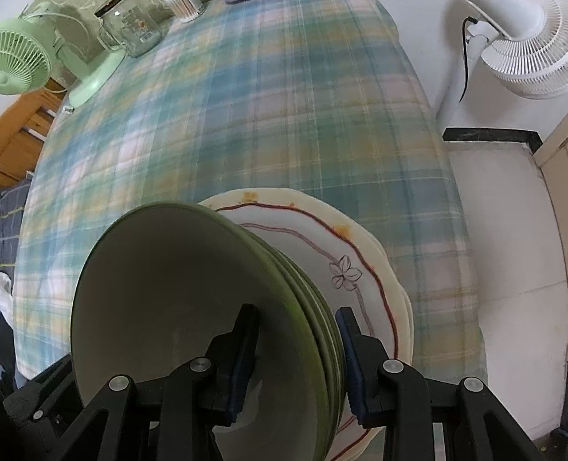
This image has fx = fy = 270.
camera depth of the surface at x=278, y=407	10.4 centimetres
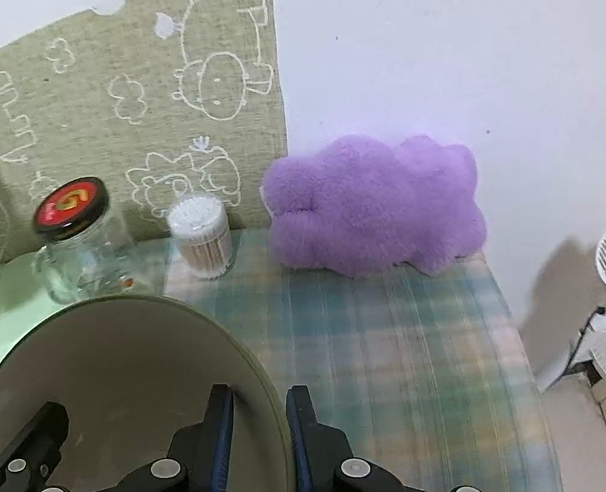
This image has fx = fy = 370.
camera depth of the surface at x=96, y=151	34.6 centimetres
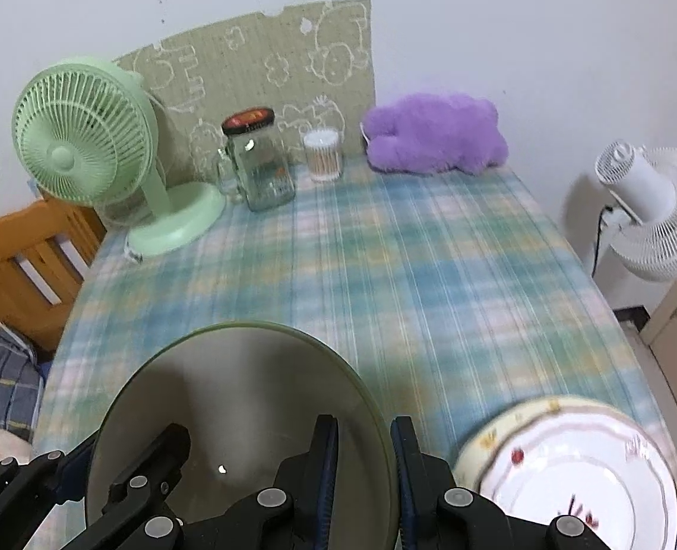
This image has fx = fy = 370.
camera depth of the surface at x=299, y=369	12.5 centimetres
